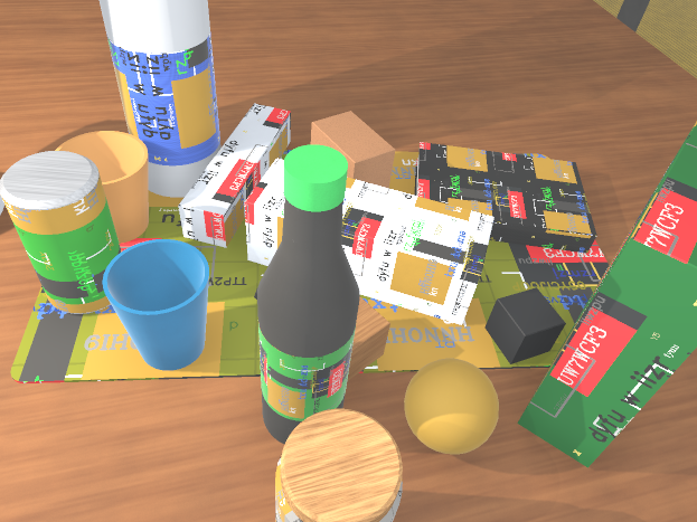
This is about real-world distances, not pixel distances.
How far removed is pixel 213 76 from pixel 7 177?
0.682ft

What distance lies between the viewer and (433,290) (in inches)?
18.95

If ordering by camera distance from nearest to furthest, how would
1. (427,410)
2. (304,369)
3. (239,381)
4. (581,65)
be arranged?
(304,369) → (427,410) → (239,381) → (581,65)

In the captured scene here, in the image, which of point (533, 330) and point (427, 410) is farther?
point (533, 330)

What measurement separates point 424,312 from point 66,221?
0.964 ft

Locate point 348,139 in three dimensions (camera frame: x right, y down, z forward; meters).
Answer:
(0.000, -0.119, 0.560)

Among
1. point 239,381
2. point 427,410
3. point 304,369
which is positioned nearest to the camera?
point 304,369

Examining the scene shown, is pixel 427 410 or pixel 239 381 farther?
pixel 239 381

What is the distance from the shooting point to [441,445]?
0.386 meters

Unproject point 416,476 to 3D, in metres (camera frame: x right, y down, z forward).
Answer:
(0.048, 0.153, 0.405)

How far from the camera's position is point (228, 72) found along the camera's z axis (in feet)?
2.541

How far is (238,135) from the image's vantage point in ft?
1.962

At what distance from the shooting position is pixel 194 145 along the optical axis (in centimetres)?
55.0

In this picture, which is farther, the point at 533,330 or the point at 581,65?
the point at 581,65

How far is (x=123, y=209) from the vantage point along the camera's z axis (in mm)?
502

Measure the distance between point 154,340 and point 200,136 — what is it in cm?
22.7

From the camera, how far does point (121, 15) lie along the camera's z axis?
1.489 ft

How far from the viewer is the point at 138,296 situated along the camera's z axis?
17.31 inches

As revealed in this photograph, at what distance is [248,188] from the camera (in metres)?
0.562

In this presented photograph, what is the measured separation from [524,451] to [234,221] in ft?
1.056

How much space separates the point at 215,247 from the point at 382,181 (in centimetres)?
17.7

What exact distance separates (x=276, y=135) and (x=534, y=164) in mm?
285

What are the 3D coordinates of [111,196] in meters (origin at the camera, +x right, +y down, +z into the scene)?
(-0.201, -0.055, 0.483)
